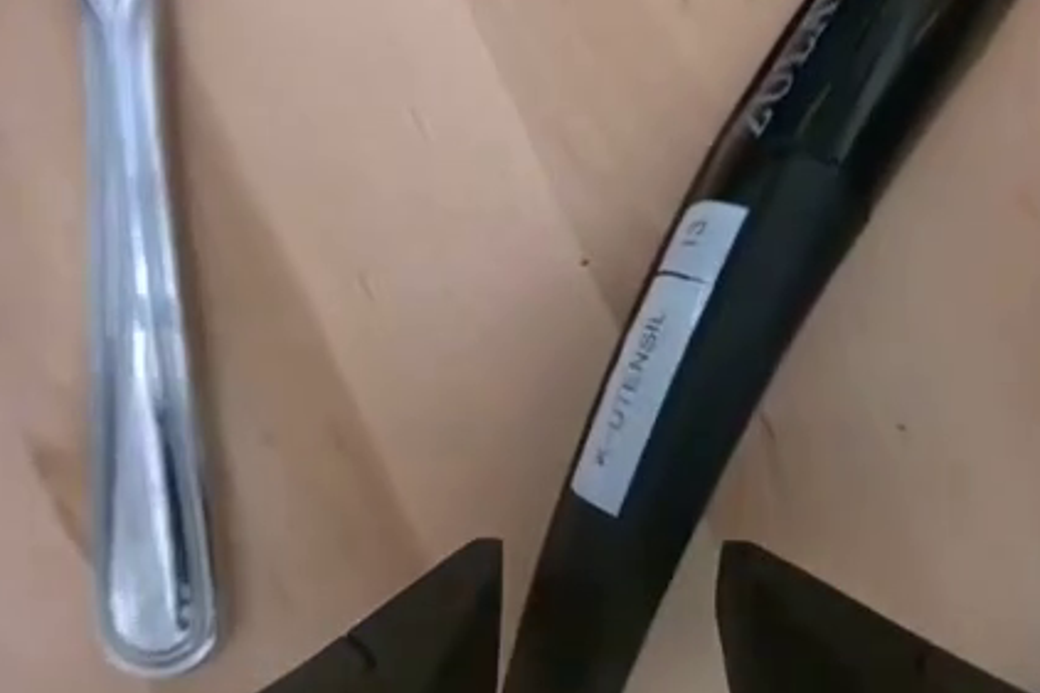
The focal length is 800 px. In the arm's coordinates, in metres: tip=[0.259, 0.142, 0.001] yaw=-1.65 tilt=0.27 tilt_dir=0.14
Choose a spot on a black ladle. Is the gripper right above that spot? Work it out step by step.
Black ladle: at (683, 395)
Going straight down, the gripper lands at: (624, 572)
Error right in the picture ≈ 0.006 m
Error up in the picture ≈ 0.026 m
Picture right, in the arm's axes = (cos(yaw), sin(yaw)) = (cos(-1.65), sin(-1.65)) = (-0.079, -0.997)
Picture up, in the arm's axes = (-sin(yaw), cos(yaw)) = (0.997, -0.079)
Move = error right · picture right + error up · picture up = 0.006 · (-0.079, -0.997) + 0.026 · (0.997, -0.079) = (0.025, -0.008) m
Target = tip + move = (0.259, 0.142) + (0.025, -0.008) = (0.284, 0.134) m
Length of the move = √(0.025² + (-0.008)²) = 0.026 m
Lined up (within 0.02 m)? 0.026 ≥ 0.02, so no
